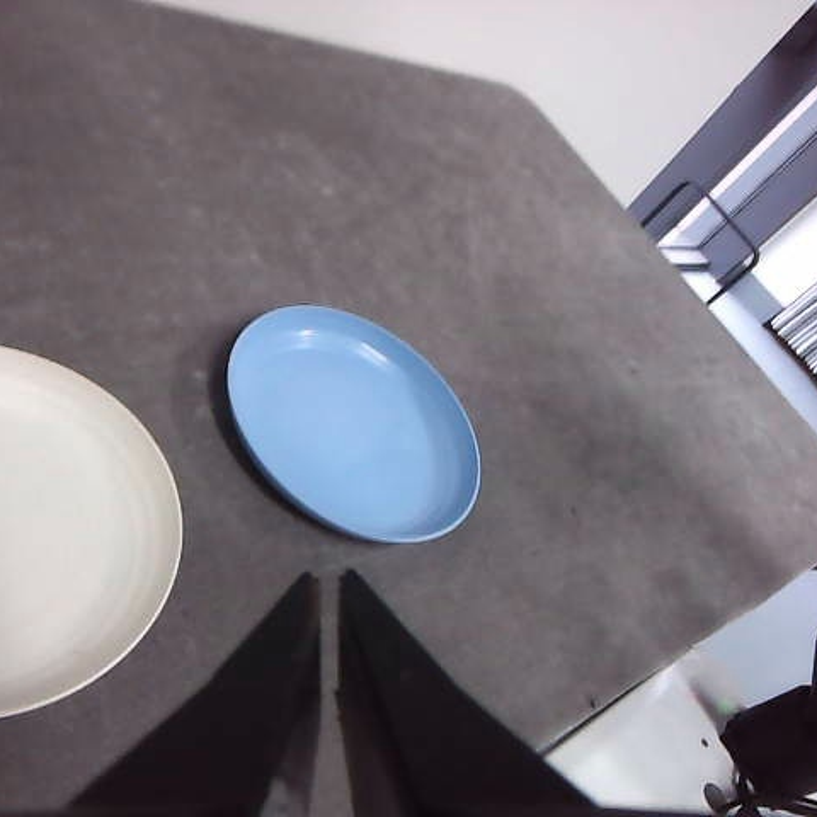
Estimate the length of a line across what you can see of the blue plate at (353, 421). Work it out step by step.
True size ≈ 19.9 cm
Edge pixels: (235, 341), (469, 511)
Size in pixels = sqrt((469 - 235)^2 + (511 - 341)^2) = 289 px
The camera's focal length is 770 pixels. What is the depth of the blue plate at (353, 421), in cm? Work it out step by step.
Distance = focal length * true size / size in pixels = 770 * 19.9 / 289 = 53.0 cm
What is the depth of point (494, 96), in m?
1.124
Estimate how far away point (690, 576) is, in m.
0.651
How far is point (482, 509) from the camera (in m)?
0.576
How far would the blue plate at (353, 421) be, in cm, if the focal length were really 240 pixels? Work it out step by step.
Distance = focal length * true size / size in pixels = 240 * 19.9 / 289 = 16.5 cm
